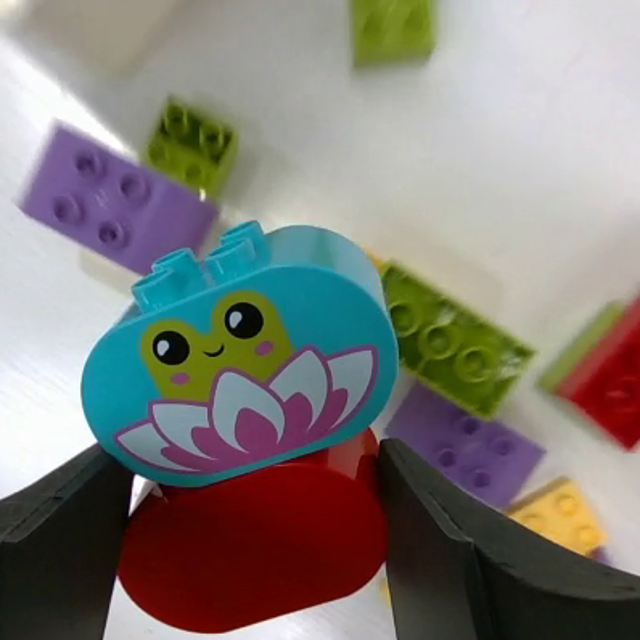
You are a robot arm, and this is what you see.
- Please report the distance between the lens and the small cube @ (558, 512).
- 26.6 cm
- Would a 6.3 cm slot accommodate the small purple brick @ (126, 211) widthwise? Return a boolean.
- true
- How far back from the lens is the small purple brick @ (126, 211)?
- 19.9 cm
